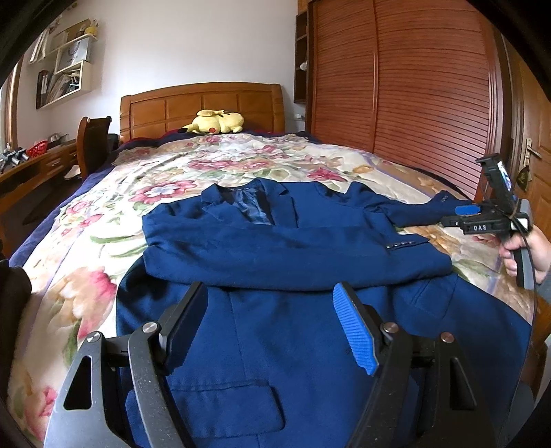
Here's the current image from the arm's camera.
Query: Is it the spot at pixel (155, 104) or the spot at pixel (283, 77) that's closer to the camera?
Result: the spot at pixel (155, 104)
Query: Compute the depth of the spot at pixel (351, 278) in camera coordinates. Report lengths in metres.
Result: 0.240 meters
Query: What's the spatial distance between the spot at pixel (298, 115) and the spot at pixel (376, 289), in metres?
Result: 2.002 meters
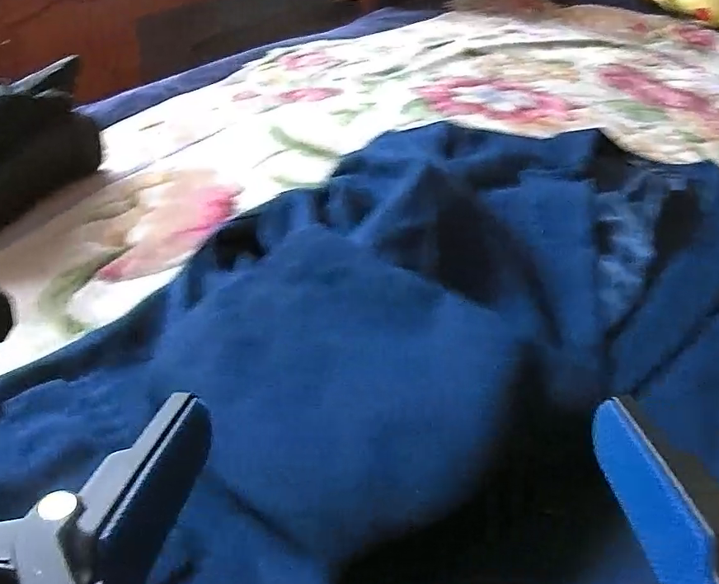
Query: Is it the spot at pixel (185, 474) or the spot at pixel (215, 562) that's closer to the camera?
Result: the spot at pixel (185, 474)
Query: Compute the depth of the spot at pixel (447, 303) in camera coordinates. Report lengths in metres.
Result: 0.194 meters
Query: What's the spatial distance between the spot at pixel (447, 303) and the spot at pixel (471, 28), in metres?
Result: 0.966 meters
